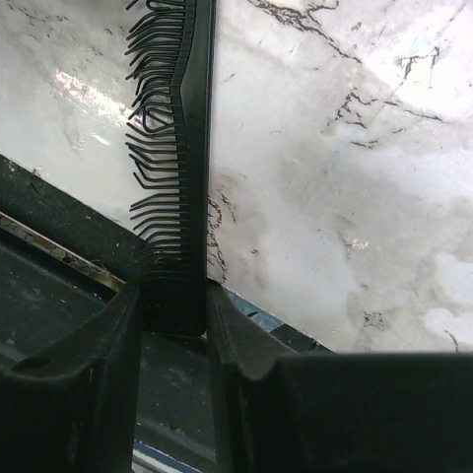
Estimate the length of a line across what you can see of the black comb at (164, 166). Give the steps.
Actual span ≈ 2.3 cm
Opposite edges: (136, 166), (208, 168)
Span in pixels = √((208 - 136)² + (168 - 166)²) = 72 px
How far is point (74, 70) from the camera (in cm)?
11.1
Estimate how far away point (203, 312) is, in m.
0.140
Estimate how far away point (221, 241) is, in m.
0.129
